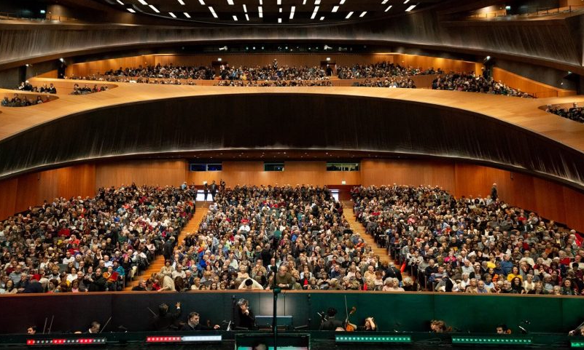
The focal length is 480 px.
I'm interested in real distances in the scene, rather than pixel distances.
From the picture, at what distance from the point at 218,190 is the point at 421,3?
1354 cm

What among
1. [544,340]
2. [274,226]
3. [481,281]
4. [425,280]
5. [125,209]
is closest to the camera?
[544,340]

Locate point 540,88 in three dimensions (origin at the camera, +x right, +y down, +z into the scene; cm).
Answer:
(1037, -364, 2047)

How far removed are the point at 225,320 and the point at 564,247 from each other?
29.7 ft

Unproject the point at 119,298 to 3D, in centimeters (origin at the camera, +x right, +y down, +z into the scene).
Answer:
(-274, 197, 747)

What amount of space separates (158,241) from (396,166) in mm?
15348

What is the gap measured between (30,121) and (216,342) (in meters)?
13.3

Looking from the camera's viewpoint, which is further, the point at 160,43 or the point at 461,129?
the point at 160,43

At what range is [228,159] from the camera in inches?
1033

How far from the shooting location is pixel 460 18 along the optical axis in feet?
76.9

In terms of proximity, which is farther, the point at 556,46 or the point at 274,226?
the point at 556,46

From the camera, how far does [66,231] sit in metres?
13.7

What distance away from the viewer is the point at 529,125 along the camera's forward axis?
16181 millimetres

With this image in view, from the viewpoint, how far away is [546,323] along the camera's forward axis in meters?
7.33

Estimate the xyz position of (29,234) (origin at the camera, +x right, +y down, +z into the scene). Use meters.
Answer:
(-7.60, 1.73, 13.46)

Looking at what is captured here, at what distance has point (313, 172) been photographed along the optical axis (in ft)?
86.7

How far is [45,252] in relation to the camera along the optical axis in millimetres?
11487

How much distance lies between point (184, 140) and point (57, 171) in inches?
242

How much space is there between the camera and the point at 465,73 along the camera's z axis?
23894mm

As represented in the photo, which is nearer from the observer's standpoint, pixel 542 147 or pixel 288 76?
pixel 542 147

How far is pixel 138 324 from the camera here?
7501 mm

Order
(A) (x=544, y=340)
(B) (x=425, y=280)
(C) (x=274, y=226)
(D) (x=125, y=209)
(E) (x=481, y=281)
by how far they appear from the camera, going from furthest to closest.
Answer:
1. (D) (x=125, y=209)
2. (C) (x=274, y=226)
3. (B) (x=425, y=280)
4. (E) (x=481, y=281)
5. (A) (x=544, y=340)

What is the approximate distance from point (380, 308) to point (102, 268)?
239 inches
